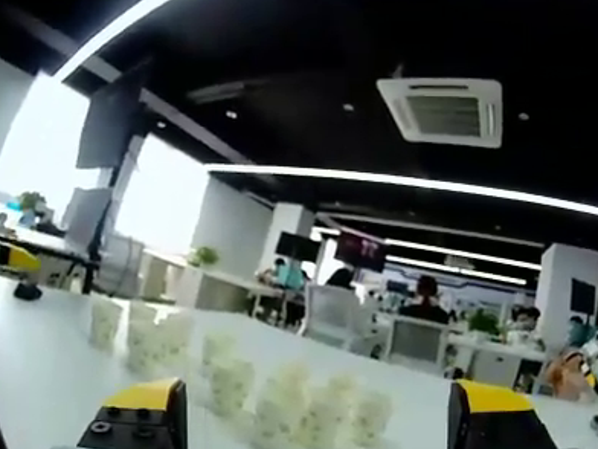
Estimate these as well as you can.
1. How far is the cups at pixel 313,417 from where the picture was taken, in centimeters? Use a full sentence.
The depth of the cups at pixel 313,417 is 37.9 centimeters.
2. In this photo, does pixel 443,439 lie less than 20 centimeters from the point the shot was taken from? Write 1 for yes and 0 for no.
0
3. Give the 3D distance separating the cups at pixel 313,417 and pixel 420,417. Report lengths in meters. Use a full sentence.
The 3D distance between the cups at pixel 313,417 and pixel 420,417 comes to 0.339 meters.
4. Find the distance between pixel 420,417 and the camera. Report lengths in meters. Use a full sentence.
The range from the camera to pixel 420,417 is 0.565 meters.
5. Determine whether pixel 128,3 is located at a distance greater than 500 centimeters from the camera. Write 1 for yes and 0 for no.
0
